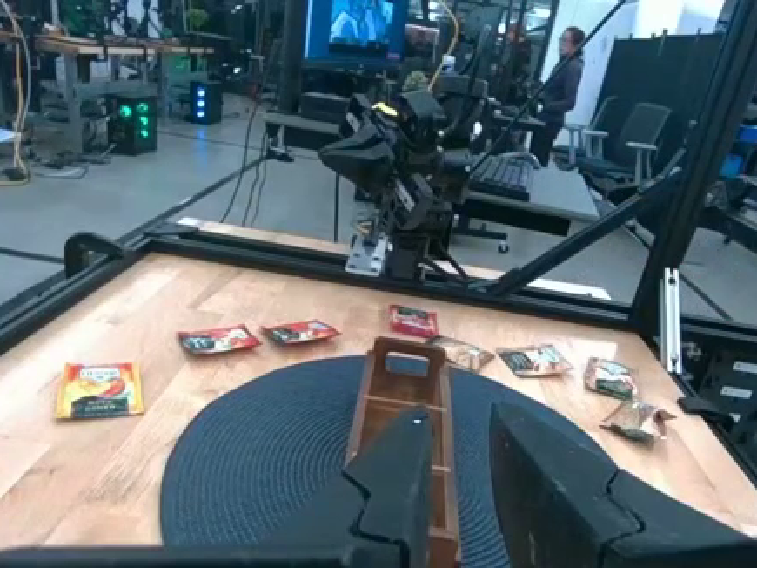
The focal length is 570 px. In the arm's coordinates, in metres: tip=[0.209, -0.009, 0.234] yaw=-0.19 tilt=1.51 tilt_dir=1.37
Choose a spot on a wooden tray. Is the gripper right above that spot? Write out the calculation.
Wooden tray: pixel (376, 401)
Where the gripper would land: below the picture
Error right in the picture ≈ 0.000 m
Error up in the picture ≈ 0.308 m
Picture right, in the arm's axes = (cos(yaw), sin(yaw)) = (cos(-0.19), sin(-0.19)) = (0.982, -0.189)
Picture up, in the arm's axes = (-sin(yaw), cos(yaw)) = (0.189, 0.982)
Move = error right · picture right + error up · picture up = 0.000 · (0.982, -0.189) + 0.308 · (0.189, 0.982) = (0.058, 0.302) m
Goal = tip + move = (0.209, -0.009) + (0.058, 0.302) = (0.267, 0.293) m
Length of the move = √(0.058² + 0.302²) = 0.308 m
Lined up (within 0.02 m)? 0.308 ≥ 0.02, so no
